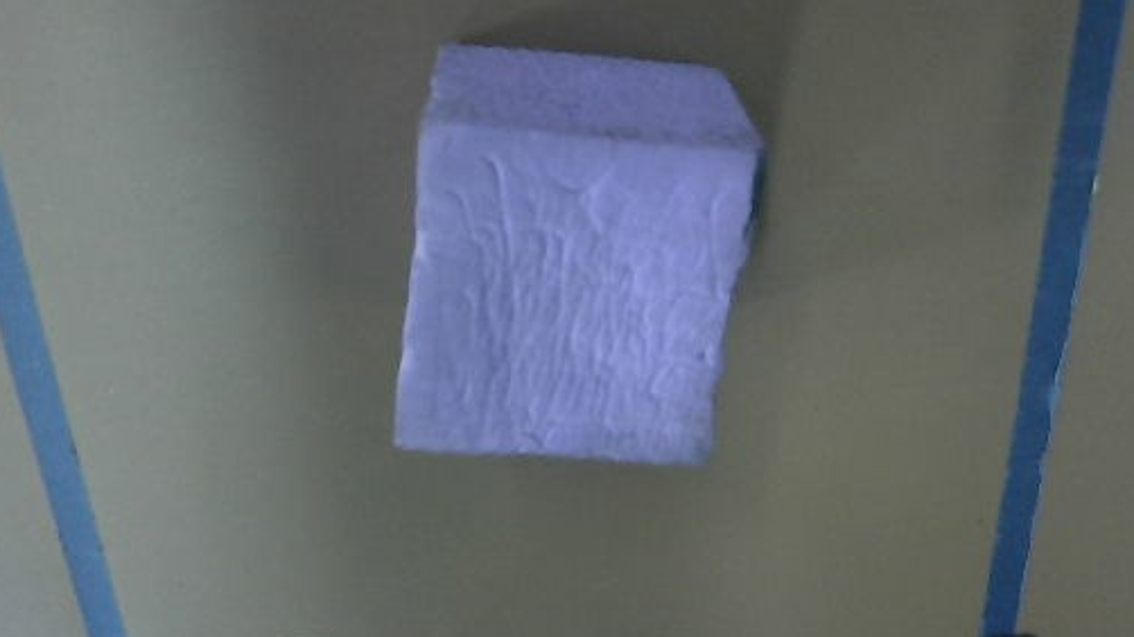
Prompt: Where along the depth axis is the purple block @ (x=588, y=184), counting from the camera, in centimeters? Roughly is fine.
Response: Looks like 17 centimeters.

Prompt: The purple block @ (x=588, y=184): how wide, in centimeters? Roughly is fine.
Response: Roughly 5 centimeters.

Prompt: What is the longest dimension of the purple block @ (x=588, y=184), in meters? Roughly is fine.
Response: Best guess, 0.08 meters.

